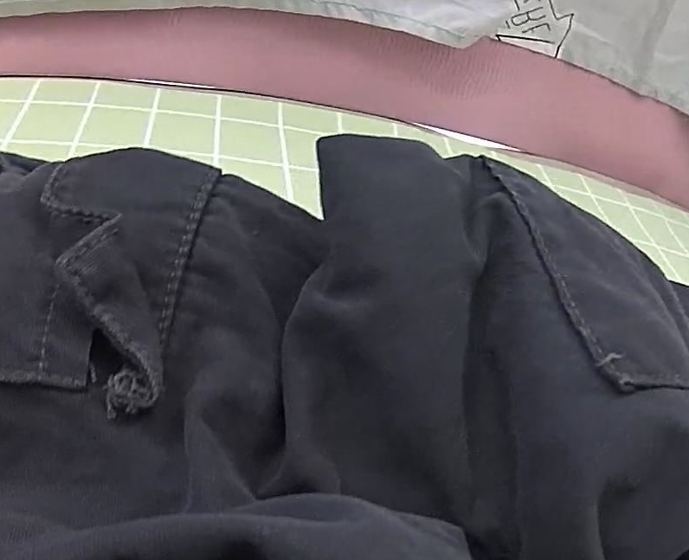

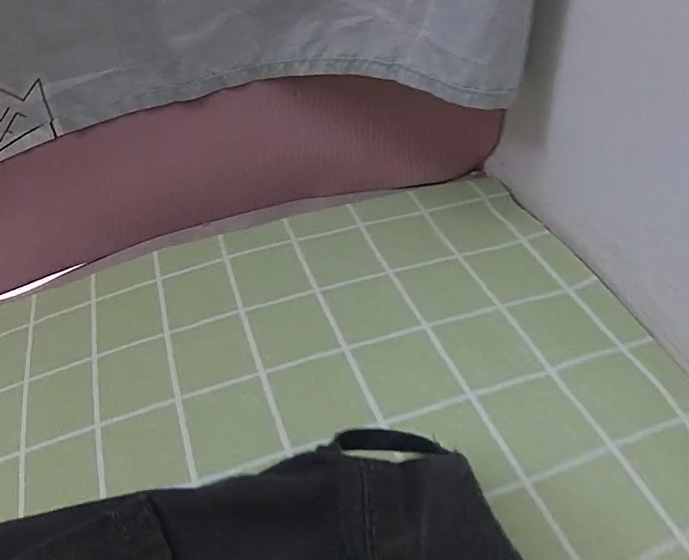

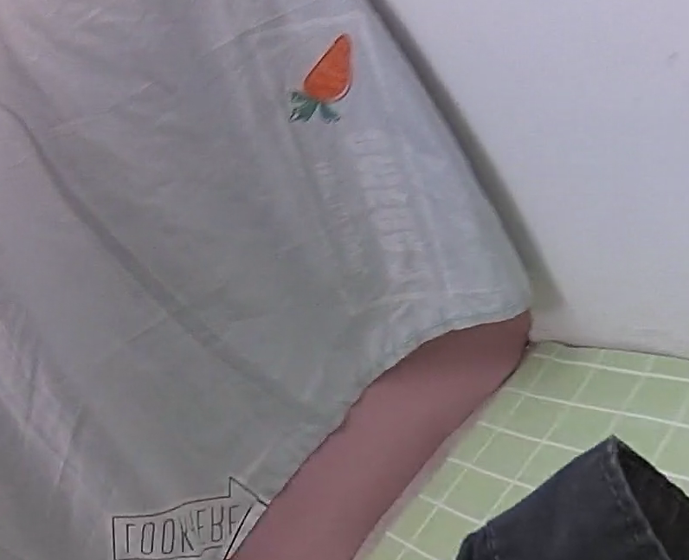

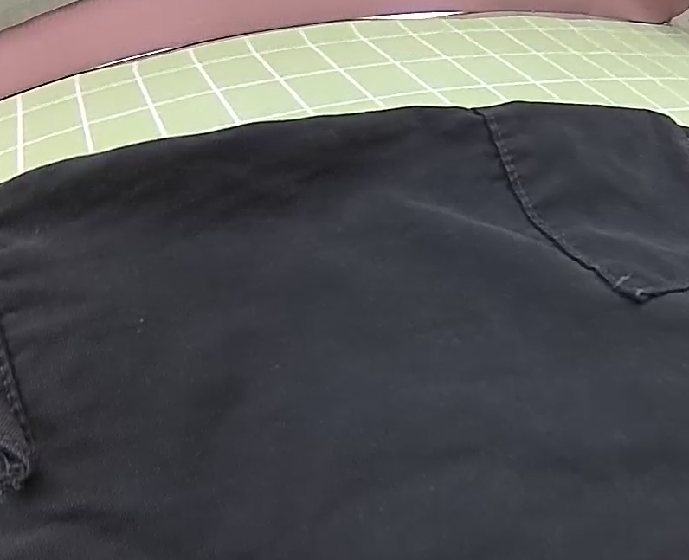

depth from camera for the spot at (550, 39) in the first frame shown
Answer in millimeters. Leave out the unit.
425
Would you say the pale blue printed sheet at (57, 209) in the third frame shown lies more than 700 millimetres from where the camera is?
No
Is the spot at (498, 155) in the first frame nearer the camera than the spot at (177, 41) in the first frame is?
No
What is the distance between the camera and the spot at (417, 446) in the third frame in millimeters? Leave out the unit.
413
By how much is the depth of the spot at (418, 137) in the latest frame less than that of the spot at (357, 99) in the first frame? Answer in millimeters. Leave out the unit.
201
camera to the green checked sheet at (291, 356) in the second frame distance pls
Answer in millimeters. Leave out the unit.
284
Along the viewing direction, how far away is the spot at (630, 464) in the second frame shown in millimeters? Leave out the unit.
217
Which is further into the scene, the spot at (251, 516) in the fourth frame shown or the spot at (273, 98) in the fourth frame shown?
spot at (273, 98) in the fourth frame shown
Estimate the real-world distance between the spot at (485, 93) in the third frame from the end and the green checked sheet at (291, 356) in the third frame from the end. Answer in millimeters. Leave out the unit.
161
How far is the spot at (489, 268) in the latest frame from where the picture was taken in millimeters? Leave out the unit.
190
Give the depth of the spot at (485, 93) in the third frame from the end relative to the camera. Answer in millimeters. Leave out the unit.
316
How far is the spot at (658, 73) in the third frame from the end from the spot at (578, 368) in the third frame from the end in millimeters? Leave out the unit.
133
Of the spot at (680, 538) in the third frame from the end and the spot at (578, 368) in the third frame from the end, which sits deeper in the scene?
spot at (578, 368) in the third frame from the end
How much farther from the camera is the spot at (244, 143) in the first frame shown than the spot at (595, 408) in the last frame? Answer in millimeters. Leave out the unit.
201
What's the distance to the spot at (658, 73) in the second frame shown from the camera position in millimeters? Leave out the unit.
238
